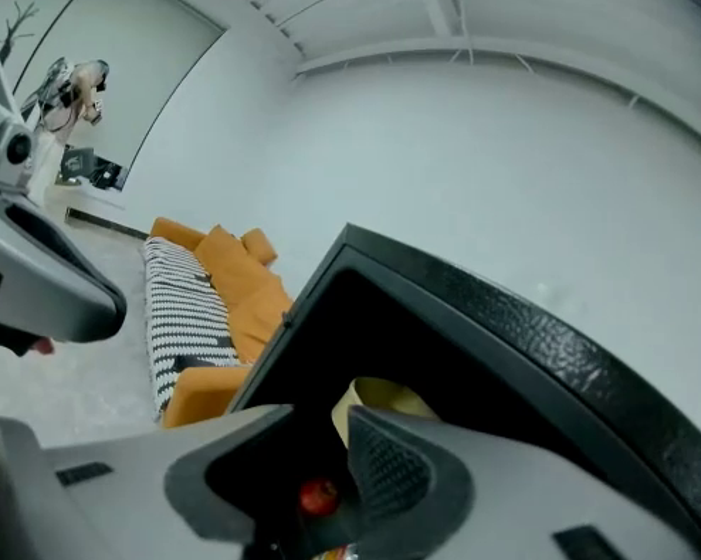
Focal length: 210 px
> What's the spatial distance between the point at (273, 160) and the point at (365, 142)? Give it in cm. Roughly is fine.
101 cm
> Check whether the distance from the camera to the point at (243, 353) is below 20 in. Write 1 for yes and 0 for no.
0
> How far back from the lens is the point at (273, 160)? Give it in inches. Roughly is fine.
71 in
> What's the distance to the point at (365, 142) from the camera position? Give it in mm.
1255 mm
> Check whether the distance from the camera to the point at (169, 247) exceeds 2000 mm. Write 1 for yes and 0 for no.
0
